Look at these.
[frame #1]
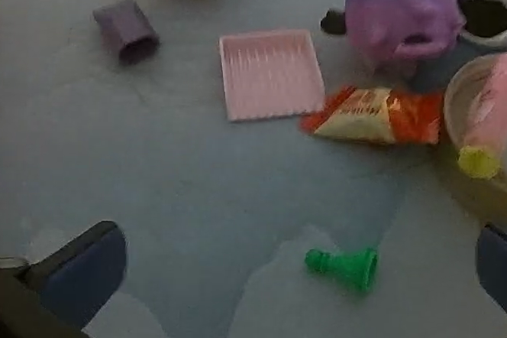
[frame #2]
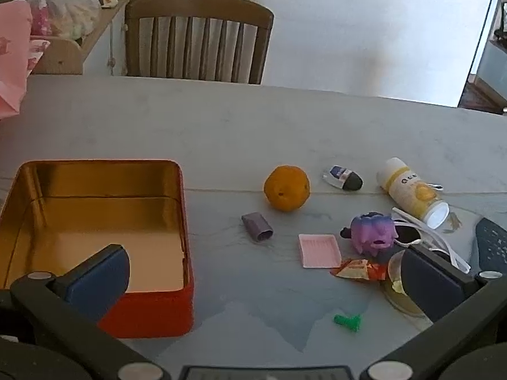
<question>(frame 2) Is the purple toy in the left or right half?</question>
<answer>right</answer>
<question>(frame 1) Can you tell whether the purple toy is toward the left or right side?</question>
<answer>right</answer>
